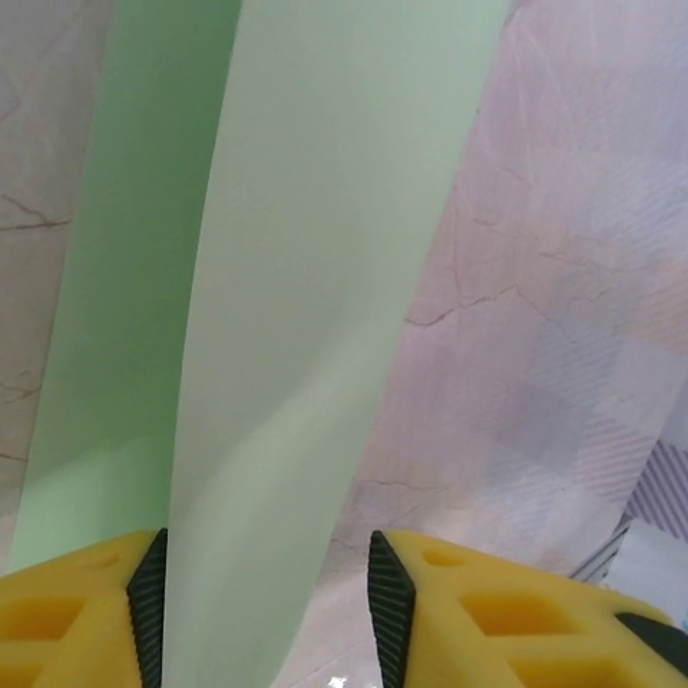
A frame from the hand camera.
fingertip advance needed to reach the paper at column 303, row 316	5.6 cm
